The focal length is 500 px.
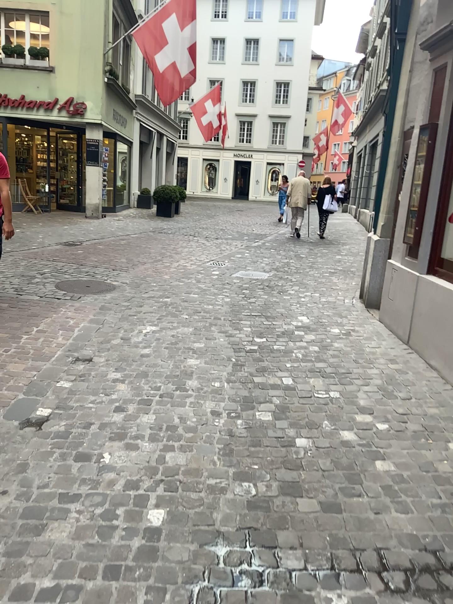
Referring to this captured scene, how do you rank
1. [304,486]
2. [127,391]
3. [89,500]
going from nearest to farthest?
[89,500] < [304,486] < [127,391]

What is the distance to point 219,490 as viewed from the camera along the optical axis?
2281mm

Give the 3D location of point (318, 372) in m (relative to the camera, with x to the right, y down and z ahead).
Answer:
(0.69, 0.57, 3.72)

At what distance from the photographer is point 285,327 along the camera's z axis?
478 cm

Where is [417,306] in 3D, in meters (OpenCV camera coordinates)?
(1.63, 0.10, 4.26)

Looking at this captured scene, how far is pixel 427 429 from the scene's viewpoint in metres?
2.92

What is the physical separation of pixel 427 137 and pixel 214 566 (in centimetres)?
380

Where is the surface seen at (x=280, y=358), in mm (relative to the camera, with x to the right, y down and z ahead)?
(438, 502, 3984)

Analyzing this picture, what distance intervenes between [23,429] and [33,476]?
496 millimetres

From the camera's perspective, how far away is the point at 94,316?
4797mm

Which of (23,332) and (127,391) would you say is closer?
(127,391)

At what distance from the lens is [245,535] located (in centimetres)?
199

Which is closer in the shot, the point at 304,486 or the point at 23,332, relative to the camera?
the point at 304,486

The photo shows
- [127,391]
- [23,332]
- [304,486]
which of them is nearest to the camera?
[304,486]

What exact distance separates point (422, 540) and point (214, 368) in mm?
1982

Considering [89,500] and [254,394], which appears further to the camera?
[254,394]

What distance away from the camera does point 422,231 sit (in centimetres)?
428

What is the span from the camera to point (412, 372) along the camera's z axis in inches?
150

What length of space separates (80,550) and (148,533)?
0.26 metres

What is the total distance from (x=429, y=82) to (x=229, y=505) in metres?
3.87

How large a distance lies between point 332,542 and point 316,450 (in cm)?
69

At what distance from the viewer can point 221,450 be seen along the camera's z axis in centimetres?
262

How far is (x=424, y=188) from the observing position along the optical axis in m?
4.28
